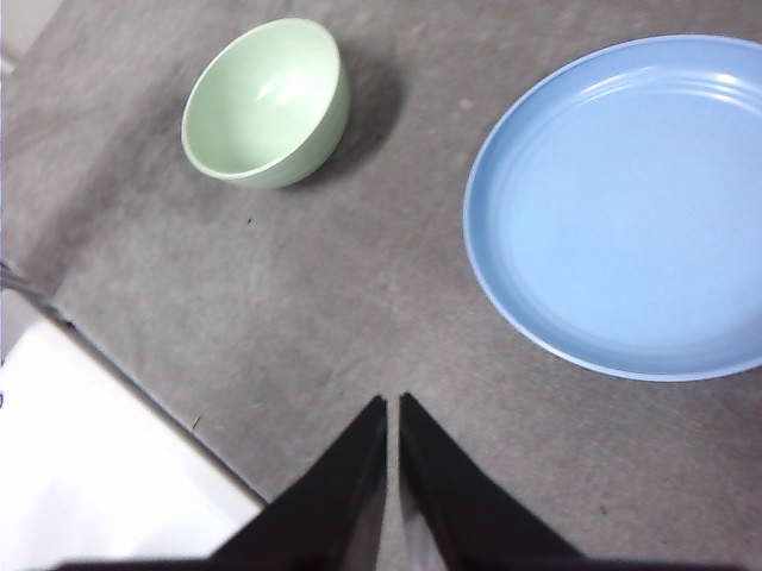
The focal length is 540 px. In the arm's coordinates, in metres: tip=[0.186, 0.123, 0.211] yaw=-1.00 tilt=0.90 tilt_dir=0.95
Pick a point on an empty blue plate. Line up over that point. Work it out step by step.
Empty blue plate: pixel (622, 204)
Spot straight below the gripper: (547, 485)
Gap right in the picture ≈ 0.062 m
Gap up in the picture ≈ 0.152 m
Picture right, in the arm's axes = (cos(yaw), sin(yaw)) = (cos(-1.00), sin(-1.00)) = (0.540, -0.841)
Picture up, in the arm's axes = (-sin(yaw), cos(yaw)) = (0.841, 0.540)
Move = gap right × picture right + gap up × picture up = 0.062 × (0.540, -0.841) + 0.152 × (0.841, 0.540) = (0.161, 0.030) m
New position = tip + move = (0.186, 0.123) + (0.161, 0.030) = (0.347, 0.153) m
Distance to move = √(0.161² + 0.030²) = 0.164 m
Lined up before moving (within 0.02 m)? 0.164 ≥ 0.02, so no
